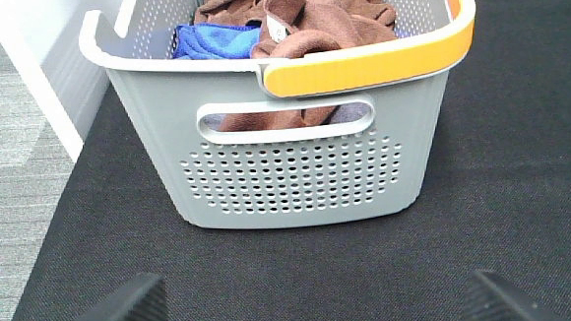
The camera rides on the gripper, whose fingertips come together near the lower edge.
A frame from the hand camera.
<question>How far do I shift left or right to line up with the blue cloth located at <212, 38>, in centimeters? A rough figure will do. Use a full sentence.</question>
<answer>The side-to-side move that centers the gripper on the blue cloth located at <212, 38> is 10 centimeters to the left.</answer>
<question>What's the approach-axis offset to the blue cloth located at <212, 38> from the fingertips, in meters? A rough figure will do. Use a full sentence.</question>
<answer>The along-axis distance from the fingertips to the blue cloth located at <212, 38> works out to 0.43 meters.</answer>
